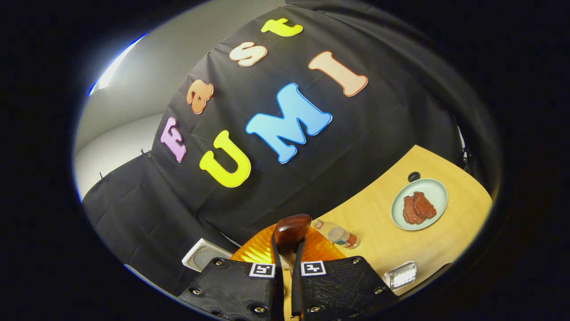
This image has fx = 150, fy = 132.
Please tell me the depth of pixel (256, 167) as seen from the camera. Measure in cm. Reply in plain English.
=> Measured from the camera, pixel (256, 167) is 74.6 centimetres away.
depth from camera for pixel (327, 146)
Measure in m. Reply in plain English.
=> Along the camera's viewing axis, pixel (327, 146) is 0.647 metres out.
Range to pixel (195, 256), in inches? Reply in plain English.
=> The range from the camera to pixel (195, 256) is 16.2 inches.
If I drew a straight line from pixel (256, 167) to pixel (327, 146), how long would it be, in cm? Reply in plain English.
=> The Euclidean distance from pixel (256, 167) to pixel (327, 146) measures 37.7 centimetres.
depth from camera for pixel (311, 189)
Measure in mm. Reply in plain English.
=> In this image, the depth of pixel (311, 189) is roughly 727 millimetres.
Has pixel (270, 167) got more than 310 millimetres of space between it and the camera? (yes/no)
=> Yes.
